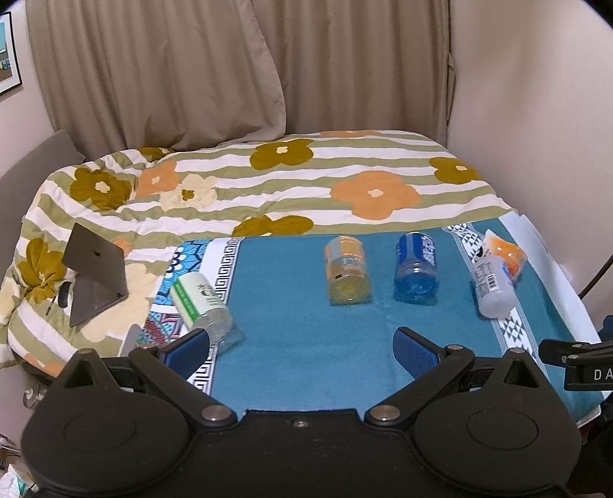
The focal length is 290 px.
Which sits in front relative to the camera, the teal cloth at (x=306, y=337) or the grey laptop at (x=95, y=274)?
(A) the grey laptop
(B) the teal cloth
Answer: B
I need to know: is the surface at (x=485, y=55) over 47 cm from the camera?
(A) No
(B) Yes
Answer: B
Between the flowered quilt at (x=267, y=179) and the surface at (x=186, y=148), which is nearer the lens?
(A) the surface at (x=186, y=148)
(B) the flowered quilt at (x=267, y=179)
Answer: B
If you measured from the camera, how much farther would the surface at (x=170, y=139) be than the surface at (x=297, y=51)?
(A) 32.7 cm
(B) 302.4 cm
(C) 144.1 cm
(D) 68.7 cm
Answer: A
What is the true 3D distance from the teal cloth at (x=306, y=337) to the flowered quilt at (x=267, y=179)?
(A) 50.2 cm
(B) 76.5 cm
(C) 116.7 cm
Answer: B
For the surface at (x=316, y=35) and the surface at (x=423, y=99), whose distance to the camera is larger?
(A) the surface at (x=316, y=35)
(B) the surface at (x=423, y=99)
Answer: B
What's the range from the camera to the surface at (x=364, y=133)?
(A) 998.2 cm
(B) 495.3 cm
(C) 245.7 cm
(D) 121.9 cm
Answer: D
